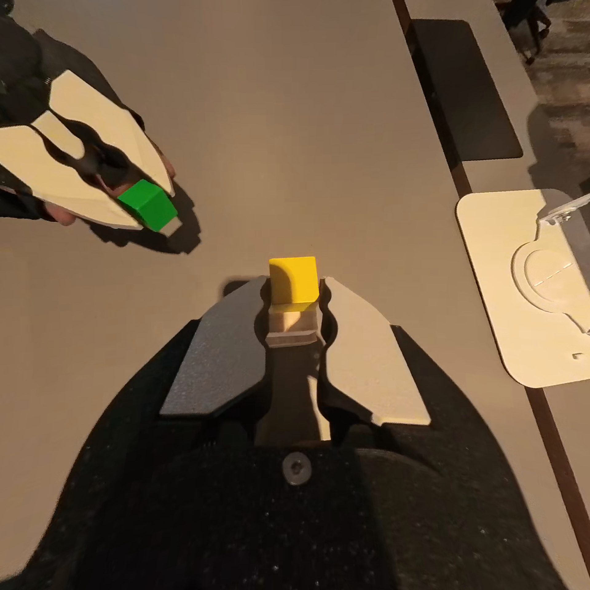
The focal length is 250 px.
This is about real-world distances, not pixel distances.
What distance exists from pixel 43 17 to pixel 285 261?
0.488 metres

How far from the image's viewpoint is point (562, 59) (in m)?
2.195

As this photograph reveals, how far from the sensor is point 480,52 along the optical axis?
373mm

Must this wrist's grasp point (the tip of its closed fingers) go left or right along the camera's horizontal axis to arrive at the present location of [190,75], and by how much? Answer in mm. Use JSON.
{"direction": "left", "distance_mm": 131}

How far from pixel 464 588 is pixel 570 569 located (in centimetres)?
34.8

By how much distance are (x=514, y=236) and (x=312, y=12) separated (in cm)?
41.8

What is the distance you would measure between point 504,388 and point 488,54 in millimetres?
480

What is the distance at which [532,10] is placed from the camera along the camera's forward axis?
6.937 ft

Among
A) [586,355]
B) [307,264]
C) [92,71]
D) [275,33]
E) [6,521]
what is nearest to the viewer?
[307,264]

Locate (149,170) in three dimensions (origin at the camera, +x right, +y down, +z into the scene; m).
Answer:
(-0.089, -0.076, 0.151)

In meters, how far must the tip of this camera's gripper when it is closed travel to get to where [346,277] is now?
0.135

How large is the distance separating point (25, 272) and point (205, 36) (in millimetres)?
362

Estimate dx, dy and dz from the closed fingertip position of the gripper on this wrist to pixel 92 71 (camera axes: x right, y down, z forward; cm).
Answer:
(-12.4, -12.7, 0.9)

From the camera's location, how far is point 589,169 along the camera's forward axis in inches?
74.93

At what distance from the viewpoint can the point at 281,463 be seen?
50 millimetres

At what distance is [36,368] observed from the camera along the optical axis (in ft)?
0.712

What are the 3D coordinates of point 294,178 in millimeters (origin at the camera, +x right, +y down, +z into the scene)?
(-1, -136, 290)

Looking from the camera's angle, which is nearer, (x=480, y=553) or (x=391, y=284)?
(x=480, y=553)

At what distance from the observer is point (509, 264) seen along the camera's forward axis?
285 mm

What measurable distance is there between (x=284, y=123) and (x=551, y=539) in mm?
505

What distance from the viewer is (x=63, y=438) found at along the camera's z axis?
0.677 feet

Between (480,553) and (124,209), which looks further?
(124,209)

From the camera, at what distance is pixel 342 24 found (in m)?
0.359

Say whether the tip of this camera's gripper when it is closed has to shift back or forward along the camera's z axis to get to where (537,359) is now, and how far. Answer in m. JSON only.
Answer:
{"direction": "forward", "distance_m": 0.117}

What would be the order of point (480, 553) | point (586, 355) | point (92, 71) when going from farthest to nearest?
point (586, 355) > point (92, 71) > point (480, 553)

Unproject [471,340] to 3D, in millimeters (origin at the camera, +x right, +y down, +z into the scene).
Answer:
(187, 48, 262)
